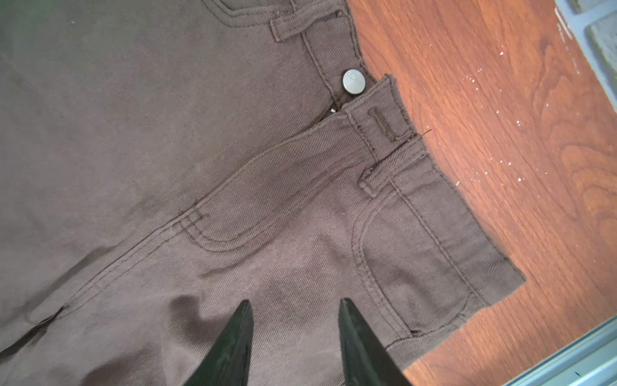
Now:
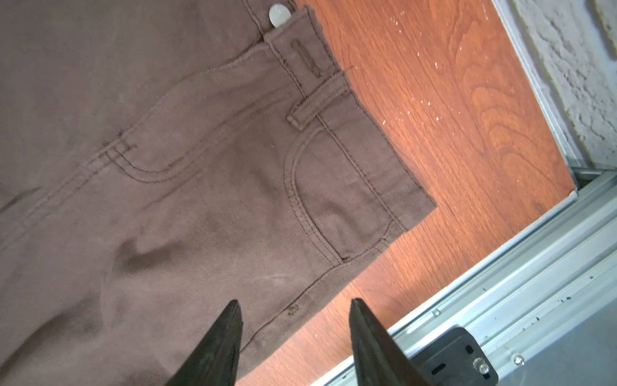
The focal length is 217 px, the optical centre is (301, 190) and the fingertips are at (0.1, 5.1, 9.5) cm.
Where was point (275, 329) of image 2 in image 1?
out of view
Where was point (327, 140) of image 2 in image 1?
[400, 205]
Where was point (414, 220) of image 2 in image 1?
[499, 295]
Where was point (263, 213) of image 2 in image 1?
[333, 285]
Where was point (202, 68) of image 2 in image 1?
[277, 138]
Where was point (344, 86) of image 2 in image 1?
[420, 150]
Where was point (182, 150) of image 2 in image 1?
[253, 220]
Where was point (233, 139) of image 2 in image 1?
[305, 209]
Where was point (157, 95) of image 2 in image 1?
[233, 166]
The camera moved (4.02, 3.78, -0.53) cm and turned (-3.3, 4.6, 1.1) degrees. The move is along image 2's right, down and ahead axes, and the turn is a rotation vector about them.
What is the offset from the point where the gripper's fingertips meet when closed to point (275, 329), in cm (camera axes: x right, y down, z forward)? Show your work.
Same point in image 1: out of view, so can't triangulate
Depth ≈ 20.3 cm
Right of the camera ≈ -2.4 cm
Down from the camera ≈ 12.1 cm
From the fingertips = (right, down, depth) − fingertips = (-2.4, 12.1, 20.3) − (0.1, 5.1, 9.5) = (-2.5, 7.0, 10.8) cm
If I closed now, would that point be between the fingertips? no
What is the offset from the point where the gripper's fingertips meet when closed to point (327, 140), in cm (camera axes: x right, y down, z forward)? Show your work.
Same point in image 1: (400, 205)
Lens distortion: small
Corrected for the turn = (400, 205) rotated by (3.3, -4.6, -1.1) degrees = (380, 191)
Disparity in x = 380 − 327 = 53 px
Pixels from centre = 380 − 301 = 79 px
Depth = (focal length × move right − pixels from centre × move ahead) ÷ disparity = (217 × 4.02 − 79 × (-0.53)) ÷ 53 = (872.34 − (-41.87)) ÷ 53 = 914.21 ÷ 53 = 17.2 cm
Right of the camera ≈ 2.1 cm
Down from the camera ≈ -3.7 cm
From the fingertips = (right, down, depth) − fingertips = (2.1, -3.7, 17.2) − (0.1, 5.1, 9.5) = (2.0, -8.8, 7.7) cm
If I closed now, would that point be between the fingertips? no
